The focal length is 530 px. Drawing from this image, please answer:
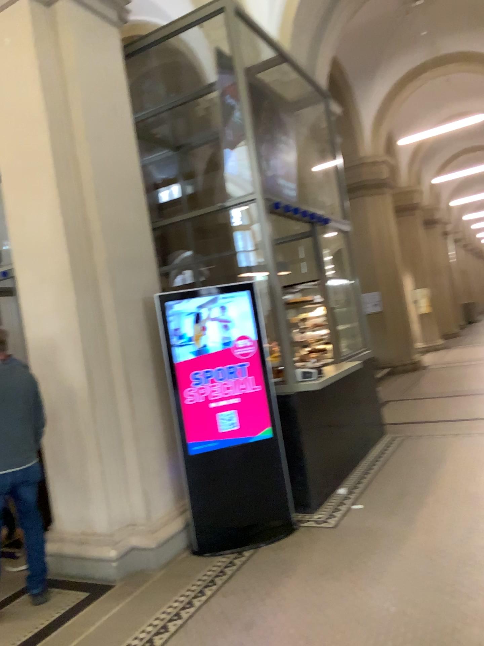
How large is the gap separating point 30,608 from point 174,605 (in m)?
0.93

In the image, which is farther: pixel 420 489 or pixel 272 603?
pixel 420 489

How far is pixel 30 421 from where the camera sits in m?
3.38

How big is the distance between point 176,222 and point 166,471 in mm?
2124

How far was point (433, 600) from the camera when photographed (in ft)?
8.66

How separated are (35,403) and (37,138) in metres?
1.78

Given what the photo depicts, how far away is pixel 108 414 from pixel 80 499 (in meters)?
0.61

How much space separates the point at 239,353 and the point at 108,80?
2.22m

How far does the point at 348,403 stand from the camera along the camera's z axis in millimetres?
4836

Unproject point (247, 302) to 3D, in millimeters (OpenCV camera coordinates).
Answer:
(30, -135, 3951)

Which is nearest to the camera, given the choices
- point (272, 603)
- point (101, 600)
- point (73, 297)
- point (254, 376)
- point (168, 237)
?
point (272, 603)

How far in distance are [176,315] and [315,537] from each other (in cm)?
179

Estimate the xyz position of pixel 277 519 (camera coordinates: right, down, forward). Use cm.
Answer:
(25, 146, 391)

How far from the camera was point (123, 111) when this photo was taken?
4.03 metres

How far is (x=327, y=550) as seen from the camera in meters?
3.37

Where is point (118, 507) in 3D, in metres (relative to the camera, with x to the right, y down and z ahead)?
(-0.85, 1.27, 3.64)

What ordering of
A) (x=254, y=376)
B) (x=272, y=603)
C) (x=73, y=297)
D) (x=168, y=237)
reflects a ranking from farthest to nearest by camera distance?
(x=168, y=237) > (x=254, y=376) > (x=73, y=297) > (x=272, y=603)

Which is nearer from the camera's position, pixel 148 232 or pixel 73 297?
pixel 73 297

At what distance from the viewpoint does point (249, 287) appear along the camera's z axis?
3998mm

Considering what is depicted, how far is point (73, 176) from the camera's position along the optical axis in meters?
3.68

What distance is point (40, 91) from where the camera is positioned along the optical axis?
3604 millimetres

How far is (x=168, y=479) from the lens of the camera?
381 centimetres
